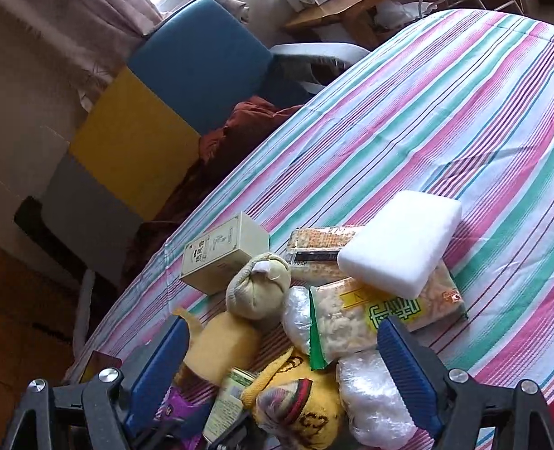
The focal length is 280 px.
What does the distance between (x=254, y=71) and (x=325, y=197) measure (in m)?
0.734

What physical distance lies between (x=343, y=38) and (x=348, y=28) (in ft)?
0.202

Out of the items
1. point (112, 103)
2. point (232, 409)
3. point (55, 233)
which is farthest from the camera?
point (55, 233)

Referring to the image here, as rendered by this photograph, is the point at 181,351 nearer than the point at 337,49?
Yes

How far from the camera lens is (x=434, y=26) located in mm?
351

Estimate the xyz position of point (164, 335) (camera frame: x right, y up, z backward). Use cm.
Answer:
(-4.3, -4.1, -9.3)

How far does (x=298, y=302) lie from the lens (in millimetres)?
203

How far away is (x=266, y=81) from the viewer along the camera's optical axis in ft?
2.800

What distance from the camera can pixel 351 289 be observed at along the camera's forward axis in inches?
6.86

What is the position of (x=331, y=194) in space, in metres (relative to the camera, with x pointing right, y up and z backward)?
(0.059, 0.034, -0.296)

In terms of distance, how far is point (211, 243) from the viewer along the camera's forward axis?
0.981ft

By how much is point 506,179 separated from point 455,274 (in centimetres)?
9.8

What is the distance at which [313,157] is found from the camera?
351 millimetres

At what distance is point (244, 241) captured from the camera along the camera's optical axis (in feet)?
0.906

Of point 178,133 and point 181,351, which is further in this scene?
point 178,133

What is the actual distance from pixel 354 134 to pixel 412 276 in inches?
9.21

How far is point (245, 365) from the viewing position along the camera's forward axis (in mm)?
224

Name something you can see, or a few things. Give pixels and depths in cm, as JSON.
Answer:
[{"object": "wool ball", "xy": [300, 413], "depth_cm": 13.5}]
